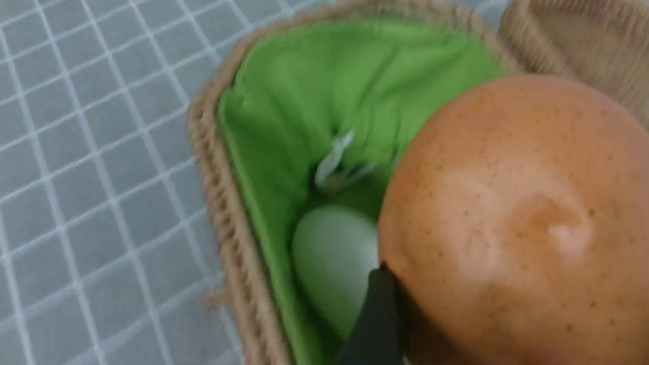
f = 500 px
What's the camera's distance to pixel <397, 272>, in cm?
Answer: 10.8 centimeters
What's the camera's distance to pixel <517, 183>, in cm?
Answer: 9.4 centimeters
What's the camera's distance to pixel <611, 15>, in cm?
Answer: 36.3 centimeters
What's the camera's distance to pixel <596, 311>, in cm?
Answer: 8.7 centimeters
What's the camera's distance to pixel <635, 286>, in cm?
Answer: 8.7 centimeters
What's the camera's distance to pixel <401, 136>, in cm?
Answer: 32.5 centimeters
